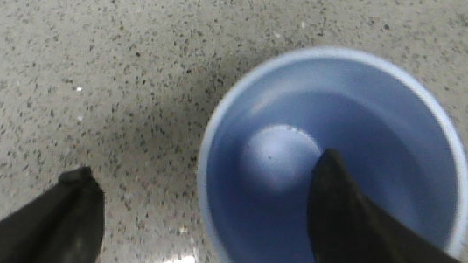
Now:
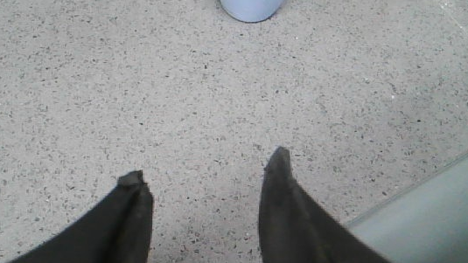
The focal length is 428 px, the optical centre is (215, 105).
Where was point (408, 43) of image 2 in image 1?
out of view
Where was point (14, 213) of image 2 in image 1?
out of view
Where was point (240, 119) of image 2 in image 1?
out of view
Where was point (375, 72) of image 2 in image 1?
out of view
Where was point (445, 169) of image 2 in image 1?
out of view
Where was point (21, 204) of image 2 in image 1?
out of view
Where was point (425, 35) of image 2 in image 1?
out of view
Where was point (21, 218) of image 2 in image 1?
out of view
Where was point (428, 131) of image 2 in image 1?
out of view
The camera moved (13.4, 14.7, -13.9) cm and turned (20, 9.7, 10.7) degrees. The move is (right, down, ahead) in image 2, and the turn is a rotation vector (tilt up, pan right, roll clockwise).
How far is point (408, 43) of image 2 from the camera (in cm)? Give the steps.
Match in image 1: out of view, so can't triangulate
Estimated depth ≈ 38.4 cm
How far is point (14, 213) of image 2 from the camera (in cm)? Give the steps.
Match in image 1: out of view, so can't triangulate
Estimated depth ≈ 28.7 cm
